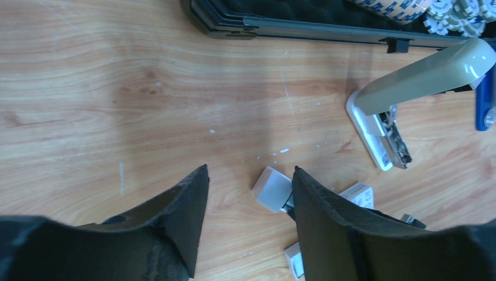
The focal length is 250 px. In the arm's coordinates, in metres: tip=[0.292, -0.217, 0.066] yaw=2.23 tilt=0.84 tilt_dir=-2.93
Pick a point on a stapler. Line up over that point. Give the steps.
Stapler: at (455, 67)
Spot straight below the gripper: (218, 154)
Gap right in the picture: about 0.105 m
Gap up in the picture: about 0.063 m
Picture right, in the arm's axes = (cos(yaw), sin(yaw)) = (cos(2.23), sin(2.23)) = (-0.612, 0.790)
Picture up, in the arm's axes = (-sin(yaw), cos(yaw)) = (-0.790, -0.612)
Move = gap right * picture right + gap up * picture up = 0.105 * (-0.612, 0.790) + 0.063 * (-0.790, -0.612) = (-0.114, 0.044) m
New position = tip + move = (0.292, -0.217) + (-0.114, 0.044) = (0.178, -0.173) m
Distance to move = sqrt((-0.114)^2 + 0.044^2) = 0.122 m
Lined up already (within 0.02 m)? 0.122 >= 0.02, so no
